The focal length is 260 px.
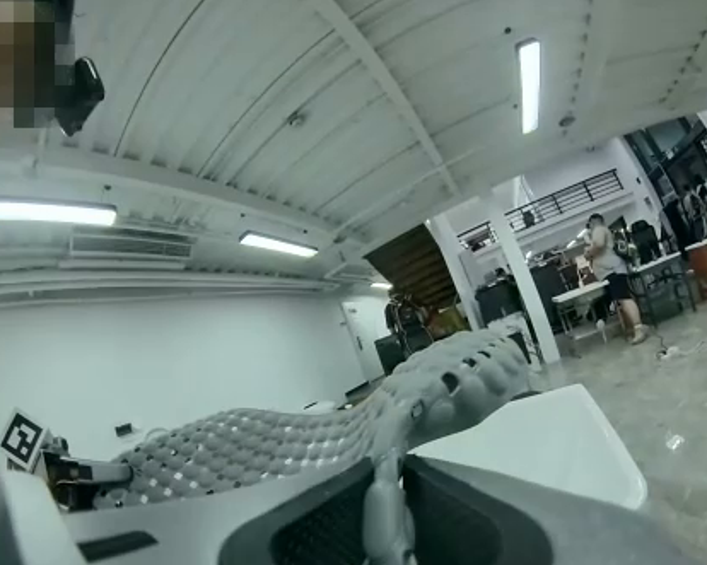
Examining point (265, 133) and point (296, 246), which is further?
point (296, 246)

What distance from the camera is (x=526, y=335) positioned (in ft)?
8.40

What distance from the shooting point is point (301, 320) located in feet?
15.91

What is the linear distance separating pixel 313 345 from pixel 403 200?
9.834 feet

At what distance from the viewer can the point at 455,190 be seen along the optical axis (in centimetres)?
347.5

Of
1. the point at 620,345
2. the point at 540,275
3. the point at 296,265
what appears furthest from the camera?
the point at 296,265

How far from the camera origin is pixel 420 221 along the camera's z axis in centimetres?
403.8

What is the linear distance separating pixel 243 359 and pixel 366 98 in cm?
352.0

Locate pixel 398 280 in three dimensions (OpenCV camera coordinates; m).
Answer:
(0.902, -0.047, 5.156)

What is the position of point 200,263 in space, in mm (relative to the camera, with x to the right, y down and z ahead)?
(-2126, -312, 3460)

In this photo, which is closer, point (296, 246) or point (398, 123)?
point (398, 123)

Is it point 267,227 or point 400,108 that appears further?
point 267,227

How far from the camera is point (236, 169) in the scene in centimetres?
232.4

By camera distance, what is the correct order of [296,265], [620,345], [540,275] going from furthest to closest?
[296,265], [540,275], [620,345]

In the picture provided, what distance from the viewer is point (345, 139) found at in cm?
242.9

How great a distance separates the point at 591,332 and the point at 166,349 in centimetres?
527.3

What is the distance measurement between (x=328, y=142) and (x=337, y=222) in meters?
1.58

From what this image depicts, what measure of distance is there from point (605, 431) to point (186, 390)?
3.76 meters

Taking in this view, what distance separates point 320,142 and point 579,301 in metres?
3.48

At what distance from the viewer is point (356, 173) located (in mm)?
2979

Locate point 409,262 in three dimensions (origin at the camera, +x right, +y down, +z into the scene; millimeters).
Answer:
(1051, -409, 4902)

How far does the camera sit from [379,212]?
395.5 centimetres

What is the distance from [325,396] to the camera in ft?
14.32
